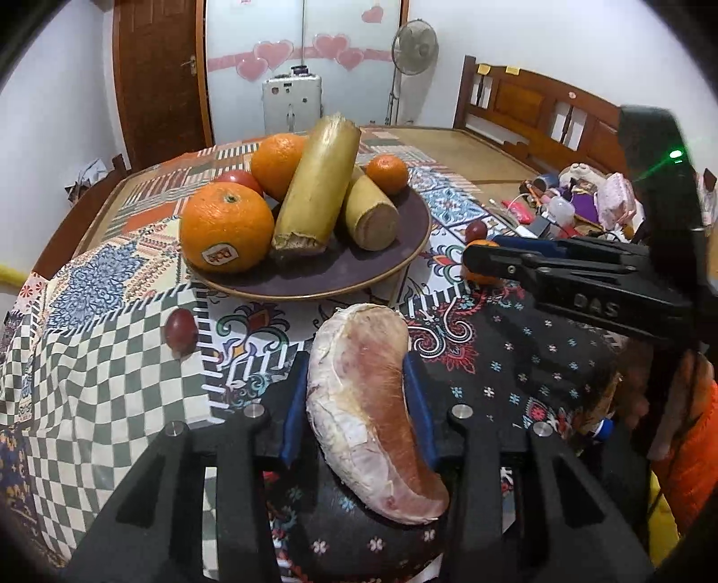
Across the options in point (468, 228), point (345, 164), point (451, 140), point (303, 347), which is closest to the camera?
point (303, 347)

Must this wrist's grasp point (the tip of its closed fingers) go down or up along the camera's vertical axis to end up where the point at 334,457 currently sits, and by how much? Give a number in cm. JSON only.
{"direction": "down", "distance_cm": 2.2}

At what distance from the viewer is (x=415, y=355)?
4.52 inches

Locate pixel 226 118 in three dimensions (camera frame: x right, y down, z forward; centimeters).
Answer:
(-96.3, -123.7, 153.9)

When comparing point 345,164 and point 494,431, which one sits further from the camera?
point 345,164

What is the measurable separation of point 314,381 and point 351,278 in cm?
7.3

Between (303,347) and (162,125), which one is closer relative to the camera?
(303,347)

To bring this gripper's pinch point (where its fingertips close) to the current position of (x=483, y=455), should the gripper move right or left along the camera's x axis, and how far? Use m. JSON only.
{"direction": "right", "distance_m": 0.033}

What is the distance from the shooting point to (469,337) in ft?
0.506

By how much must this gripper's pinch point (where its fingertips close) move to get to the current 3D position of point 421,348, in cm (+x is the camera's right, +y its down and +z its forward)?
(3.4, -0.3, 1.5)

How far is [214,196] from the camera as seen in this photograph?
5.46 inches

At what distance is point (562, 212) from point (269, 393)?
0.686 meters

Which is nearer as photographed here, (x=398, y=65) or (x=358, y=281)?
(x=358, y=281)

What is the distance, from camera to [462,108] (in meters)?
1.340

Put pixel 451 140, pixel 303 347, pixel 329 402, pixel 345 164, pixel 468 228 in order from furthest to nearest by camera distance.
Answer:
pixel 451 140 → pixel 468 228 → pixel 345 164 → pixel 303 347 → pixel 329 402

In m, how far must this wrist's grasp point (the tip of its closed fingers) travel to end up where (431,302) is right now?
0.069

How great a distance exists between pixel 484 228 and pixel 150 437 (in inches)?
11.05

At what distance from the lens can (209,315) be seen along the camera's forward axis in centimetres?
15.9

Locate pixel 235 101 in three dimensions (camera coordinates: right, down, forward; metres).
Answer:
(-0.883, -1.342, 1.481)

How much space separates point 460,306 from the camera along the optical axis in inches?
6.75

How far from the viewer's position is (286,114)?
55.52 inches

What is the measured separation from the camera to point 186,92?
157.8 cm

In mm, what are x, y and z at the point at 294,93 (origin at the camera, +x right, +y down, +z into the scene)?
(-393, -1184, 1323)

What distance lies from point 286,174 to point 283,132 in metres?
1.648

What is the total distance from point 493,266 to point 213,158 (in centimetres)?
111.4

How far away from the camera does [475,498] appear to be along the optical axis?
4.5cm

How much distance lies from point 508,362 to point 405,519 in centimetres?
10.8
